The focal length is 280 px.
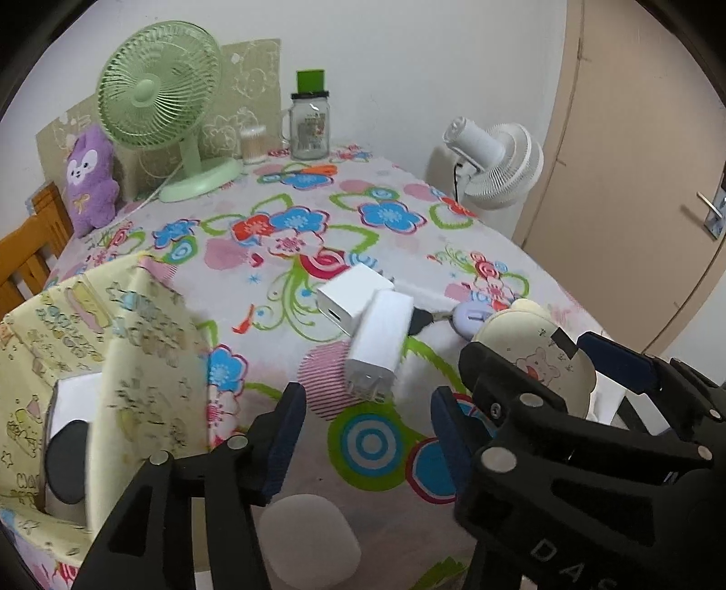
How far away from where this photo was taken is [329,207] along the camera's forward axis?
333mm

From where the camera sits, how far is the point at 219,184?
0.390 m

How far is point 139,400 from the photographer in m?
0.080

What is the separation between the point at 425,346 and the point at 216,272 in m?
0.206

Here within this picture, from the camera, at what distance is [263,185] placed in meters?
0.382

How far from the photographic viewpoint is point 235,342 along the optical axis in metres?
0.193

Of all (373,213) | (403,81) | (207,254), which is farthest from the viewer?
(403,81)

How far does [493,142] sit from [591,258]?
26.30 inches

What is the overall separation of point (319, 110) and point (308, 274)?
369 mm

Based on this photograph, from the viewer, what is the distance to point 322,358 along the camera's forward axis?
7.52 inches

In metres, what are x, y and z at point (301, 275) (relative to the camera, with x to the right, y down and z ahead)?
(-0.058, -0.038, 0.245)

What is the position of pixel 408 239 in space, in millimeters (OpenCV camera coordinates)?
(46, -85, 293)

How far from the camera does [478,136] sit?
549 millimetres

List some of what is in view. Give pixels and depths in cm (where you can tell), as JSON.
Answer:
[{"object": "box", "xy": [90, 355]}, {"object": "tabletop", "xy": [363, 227], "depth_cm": 30.3}, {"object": "charger", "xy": [379, 344], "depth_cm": 15.7}]

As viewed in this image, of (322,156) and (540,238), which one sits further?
(540,238)

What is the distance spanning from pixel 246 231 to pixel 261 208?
0.189 ft

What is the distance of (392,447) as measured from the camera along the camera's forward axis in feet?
0.499

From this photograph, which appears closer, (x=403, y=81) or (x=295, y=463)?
(x=295, y=463)
